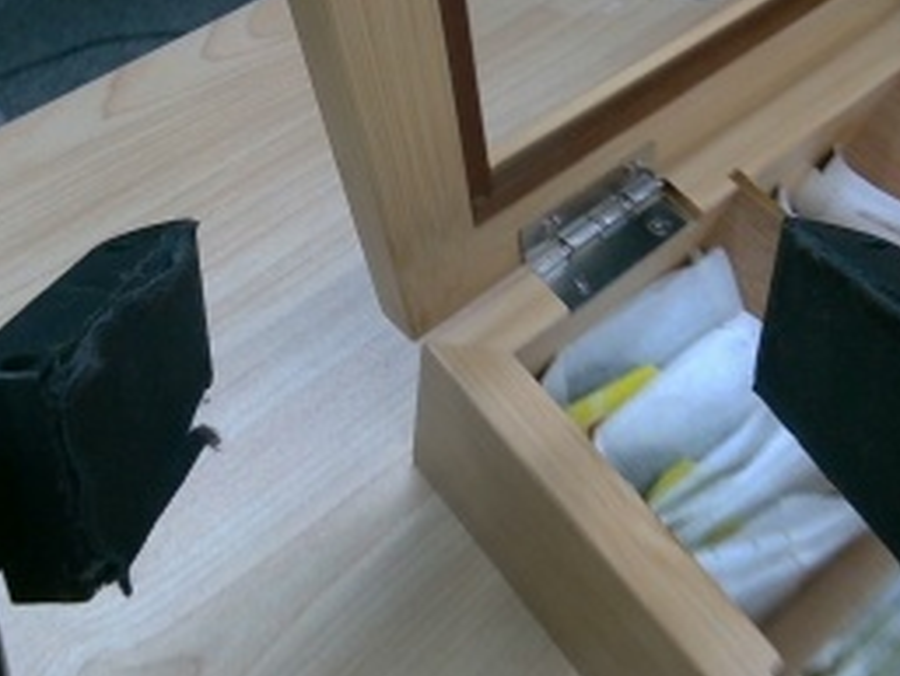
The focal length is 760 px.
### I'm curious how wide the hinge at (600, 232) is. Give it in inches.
Looks like 0.7 in.

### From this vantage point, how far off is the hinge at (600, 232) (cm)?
The depth is 15.8 cm.

